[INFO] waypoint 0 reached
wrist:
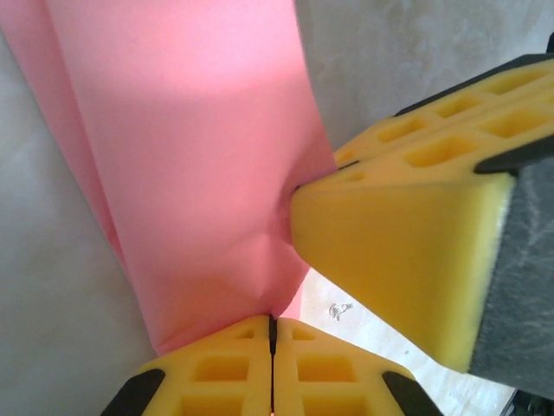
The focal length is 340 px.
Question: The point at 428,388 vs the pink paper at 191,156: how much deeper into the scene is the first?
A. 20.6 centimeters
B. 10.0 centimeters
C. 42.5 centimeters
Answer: B. 10.0 centimeters

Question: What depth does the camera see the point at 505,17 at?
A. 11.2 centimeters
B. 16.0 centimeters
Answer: B. 16.0 centimeters

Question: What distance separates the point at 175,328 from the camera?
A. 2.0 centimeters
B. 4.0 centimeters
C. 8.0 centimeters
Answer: C. 8.0 centimeters

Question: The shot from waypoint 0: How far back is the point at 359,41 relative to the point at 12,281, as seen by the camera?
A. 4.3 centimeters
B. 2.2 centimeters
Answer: A. 4.3 centimeters

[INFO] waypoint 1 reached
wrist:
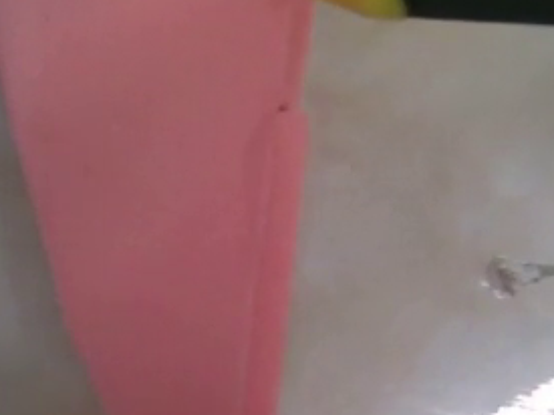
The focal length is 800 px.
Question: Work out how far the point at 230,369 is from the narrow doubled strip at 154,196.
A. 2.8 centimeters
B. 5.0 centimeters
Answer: A. 2.8 centimeters

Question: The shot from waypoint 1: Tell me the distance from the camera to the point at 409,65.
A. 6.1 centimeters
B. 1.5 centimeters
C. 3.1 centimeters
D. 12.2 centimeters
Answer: D. 12.2 centimeters

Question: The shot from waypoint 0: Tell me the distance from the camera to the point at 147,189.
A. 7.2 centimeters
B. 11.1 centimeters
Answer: A. 7.2 centimeters

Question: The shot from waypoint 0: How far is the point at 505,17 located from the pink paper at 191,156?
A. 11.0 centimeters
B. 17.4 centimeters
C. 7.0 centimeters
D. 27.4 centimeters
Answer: B. 17.4 centimeters

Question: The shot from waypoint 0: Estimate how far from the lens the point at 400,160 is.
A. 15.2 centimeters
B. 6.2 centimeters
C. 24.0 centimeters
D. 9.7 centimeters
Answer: B. 6.2 centimeters

